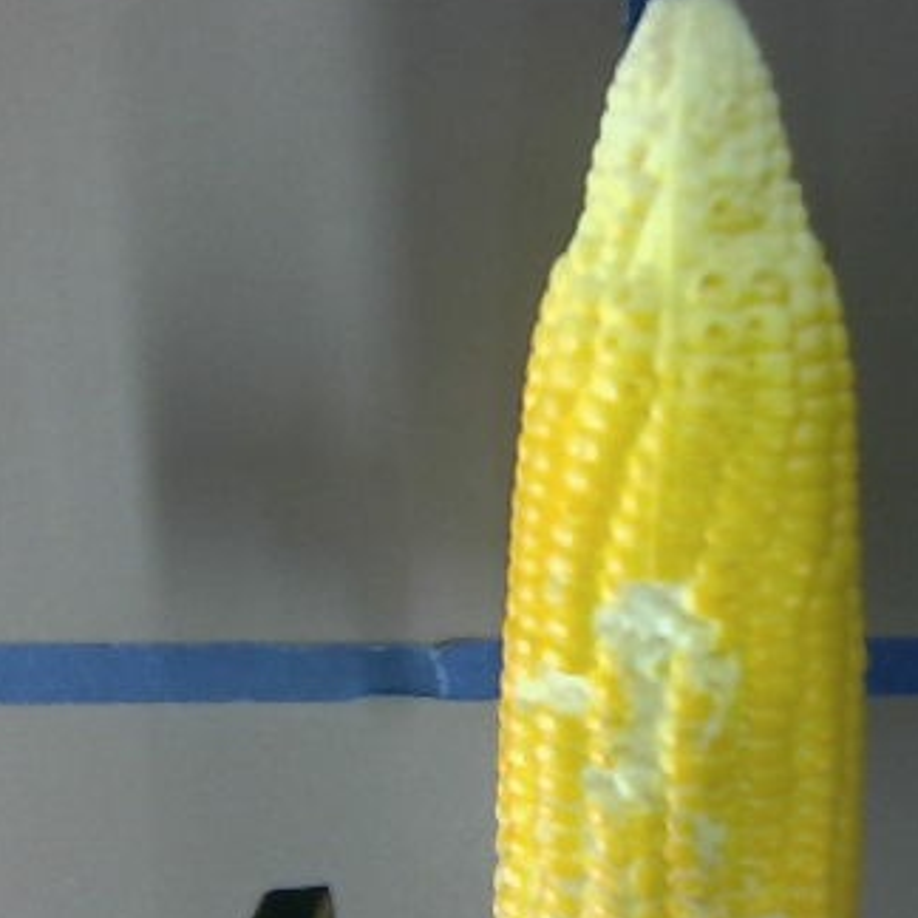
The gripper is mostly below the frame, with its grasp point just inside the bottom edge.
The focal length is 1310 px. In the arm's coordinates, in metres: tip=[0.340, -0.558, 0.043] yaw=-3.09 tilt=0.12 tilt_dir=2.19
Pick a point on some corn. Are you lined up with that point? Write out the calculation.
Corn: pixel (689, 607)
Where the gripper would land: (727, 909)
Gap right in the image ≈ -0.004 m
Gap up in the image ≈ 0.040 m
Image right, in the arm's axes = (cos(yaw), sin(yaw)) = (cos(-3.09), sin(-3.09)) = (-0.999, -0.052)
Image up, in the arm's axes = (-sin(yaw), cos(yaw)) = (0.052, -0.999)
Move = gap right × image right + gap up × image up = -0.004 × (-0.999, -0.052) + 0.040 × (0.052, -0.999) = (0.006, -0.040) m
Target = tip + move = (0.340, -0.558) + (0.006, -0.040) = (0.346, -0.598) m
Length of the move = √(0.006² + (-0.040)²) = 0.040 m
Lined up (within 0.02 m)? 0.040 ≥ 0.02, so no
